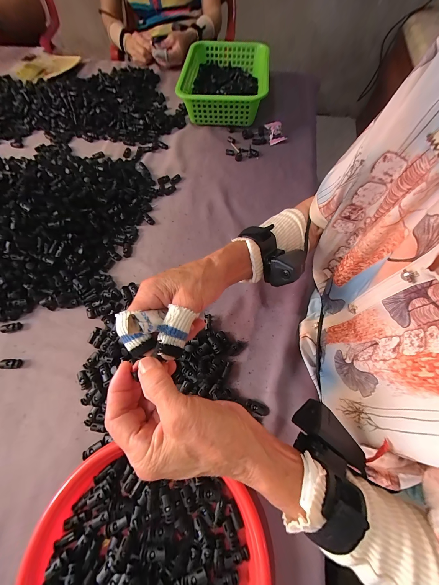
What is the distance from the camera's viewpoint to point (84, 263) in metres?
0.406

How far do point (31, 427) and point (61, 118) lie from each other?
72.7 centimetres

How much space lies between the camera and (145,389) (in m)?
0.164

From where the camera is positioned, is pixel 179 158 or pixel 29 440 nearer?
pixel 29 440

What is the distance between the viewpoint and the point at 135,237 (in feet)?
1.489

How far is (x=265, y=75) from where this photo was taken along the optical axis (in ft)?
1.958

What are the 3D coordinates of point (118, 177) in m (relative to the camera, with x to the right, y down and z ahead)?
(-0.218, -0.248, 0.491)

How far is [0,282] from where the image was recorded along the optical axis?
37.7 cm

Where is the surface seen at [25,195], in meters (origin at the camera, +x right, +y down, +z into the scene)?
(-0.336, -0.169, 0.393)

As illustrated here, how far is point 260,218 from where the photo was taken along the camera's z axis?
1.611ft

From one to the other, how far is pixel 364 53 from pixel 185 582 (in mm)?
1945

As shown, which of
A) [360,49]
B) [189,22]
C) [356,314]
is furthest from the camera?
[360,49]

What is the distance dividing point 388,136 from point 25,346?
1.761 ft

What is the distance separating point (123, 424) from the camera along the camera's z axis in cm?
16.4

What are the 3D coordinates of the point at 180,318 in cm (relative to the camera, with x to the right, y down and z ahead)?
(-3.4, 2.3, 19.7)

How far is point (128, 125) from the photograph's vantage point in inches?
23.14

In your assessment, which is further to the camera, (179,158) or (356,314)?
(179,158)

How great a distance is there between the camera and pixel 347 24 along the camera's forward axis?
1062 millimetres

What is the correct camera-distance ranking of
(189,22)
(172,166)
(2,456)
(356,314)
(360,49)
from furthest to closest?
(360,49), (189,22), (172,166), (2,456), (356,314)

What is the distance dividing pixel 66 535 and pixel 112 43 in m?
1.319

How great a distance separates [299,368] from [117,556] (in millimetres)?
304

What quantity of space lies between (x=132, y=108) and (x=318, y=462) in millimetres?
831

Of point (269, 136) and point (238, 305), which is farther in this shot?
point (269, 136)
